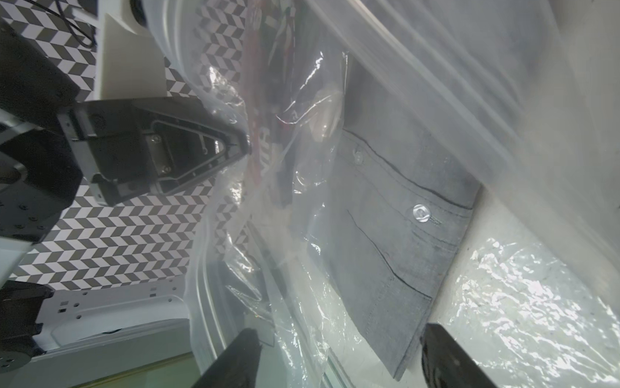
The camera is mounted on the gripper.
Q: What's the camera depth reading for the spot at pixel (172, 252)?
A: 27.4 in
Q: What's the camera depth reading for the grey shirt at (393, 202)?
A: 7.7 in
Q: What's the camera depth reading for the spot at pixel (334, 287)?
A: 10.8 in
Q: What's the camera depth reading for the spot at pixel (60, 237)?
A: 21.7 in
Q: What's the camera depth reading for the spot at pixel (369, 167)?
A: 8.7 in
